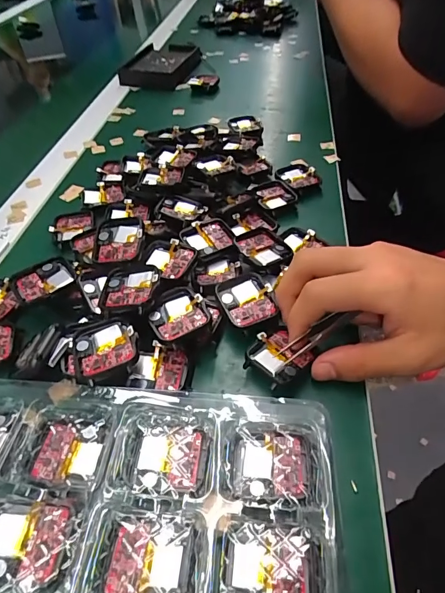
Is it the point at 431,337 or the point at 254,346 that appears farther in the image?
the point at 254,346

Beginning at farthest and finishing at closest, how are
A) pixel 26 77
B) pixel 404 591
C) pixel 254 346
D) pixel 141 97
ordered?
1. pixel 26 77
2. pixel 141 97
3. pixel 404 591
4. pixel 254 346

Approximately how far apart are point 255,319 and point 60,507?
152 mm

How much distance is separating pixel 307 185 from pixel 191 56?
0.423m

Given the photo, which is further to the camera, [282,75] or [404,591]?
[282,75]

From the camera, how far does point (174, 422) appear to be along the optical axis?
22.3 centimetres

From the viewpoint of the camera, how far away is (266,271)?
0.299 meters

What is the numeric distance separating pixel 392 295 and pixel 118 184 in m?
0.298

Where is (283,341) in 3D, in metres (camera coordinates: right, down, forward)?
(0.041, 0.030, 0.264)

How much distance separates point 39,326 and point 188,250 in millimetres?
120

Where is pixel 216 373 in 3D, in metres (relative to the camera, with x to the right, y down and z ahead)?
(-0.004, 0.050, 0.262)

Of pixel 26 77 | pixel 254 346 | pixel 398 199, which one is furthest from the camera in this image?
pixel 26 77

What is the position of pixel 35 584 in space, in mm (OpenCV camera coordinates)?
(-81, 125, 174)

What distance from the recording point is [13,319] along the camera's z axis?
0.949 feet

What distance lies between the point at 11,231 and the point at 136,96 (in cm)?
32.0

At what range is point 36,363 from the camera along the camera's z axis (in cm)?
23.8

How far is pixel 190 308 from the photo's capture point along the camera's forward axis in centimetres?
26.6

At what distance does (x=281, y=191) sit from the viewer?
0.385 m

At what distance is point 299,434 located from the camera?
0.702 feet

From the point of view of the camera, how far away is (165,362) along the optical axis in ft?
0.850

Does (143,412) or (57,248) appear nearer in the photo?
(143,412)

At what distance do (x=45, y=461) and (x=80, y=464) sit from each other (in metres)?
0.018

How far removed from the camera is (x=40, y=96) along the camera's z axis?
154.8cm
